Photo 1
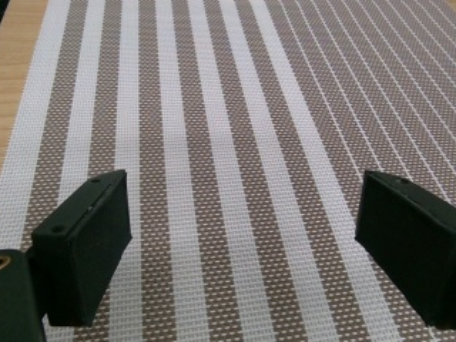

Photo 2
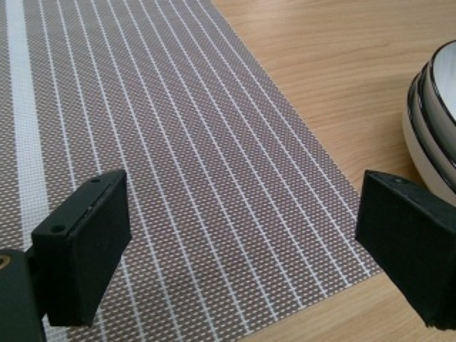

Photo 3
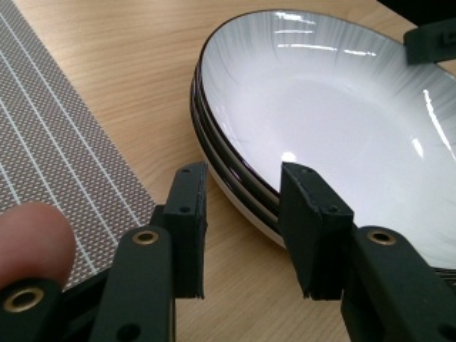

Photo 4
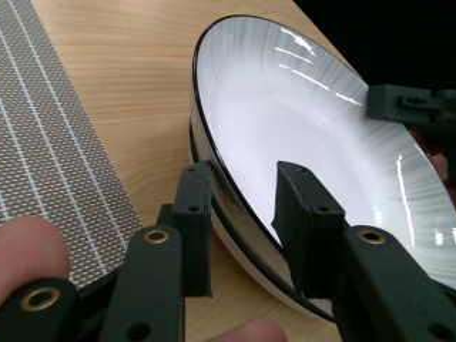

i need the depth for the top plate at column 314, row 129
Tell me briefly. Roughly 21.9 cm from the viewpoint.
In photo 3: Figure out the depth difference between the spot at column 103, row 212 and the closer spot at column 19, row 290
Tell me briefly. 8.6 cm, approximately.
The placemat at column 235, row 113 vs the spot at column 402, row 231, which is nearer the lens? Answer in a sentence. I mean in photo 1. That's the spot at column 402, row 231.
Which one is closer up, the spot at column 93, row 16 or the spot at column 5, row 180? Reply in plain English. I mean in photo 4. The spot at column 5, row 180, by the look of it.
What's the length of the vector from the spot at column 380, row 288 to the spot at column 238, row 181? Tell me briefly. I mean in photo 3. Close to 5.8 cm.
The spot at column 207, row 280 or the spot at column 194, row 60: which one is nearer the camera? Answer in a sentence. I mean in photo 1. The spot at column 207, row 280 is nearer.
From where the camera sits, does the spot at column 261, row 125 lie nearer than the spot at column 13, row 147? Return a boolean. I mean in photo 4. false
